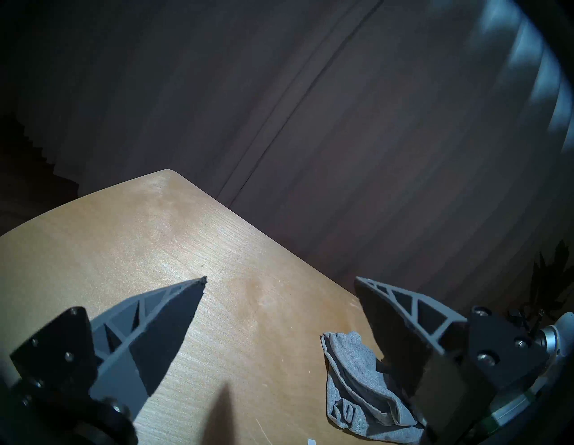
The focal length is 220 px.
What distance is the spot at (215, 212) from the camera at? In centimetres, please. The depth is 41.3cm.
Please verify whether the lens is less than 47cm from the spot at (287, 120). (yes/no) no
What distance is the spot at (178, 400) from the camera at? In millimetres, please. Depth: 148mm.
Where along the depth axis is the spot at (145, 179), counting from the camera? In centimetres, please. It's about 34.8cm away.
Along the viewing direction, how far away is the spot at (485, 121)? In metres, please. About 0.797m.
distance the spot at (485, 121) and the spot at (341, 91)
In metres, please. Roughly 0.684m.
